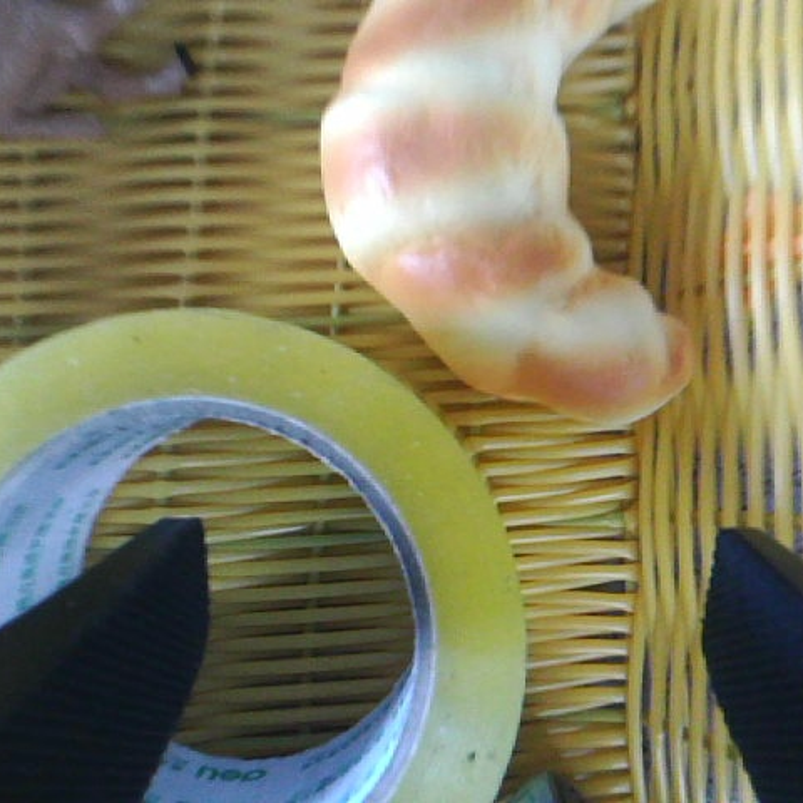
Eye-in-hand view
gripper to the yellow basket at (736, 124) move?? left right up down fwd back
The fingertips need to go 5.2 cm to the right, 6.1 cm up and 7.8 cm forward.
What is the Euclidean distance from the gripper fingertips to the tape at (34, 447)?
I'd put it at 8.0 cm.
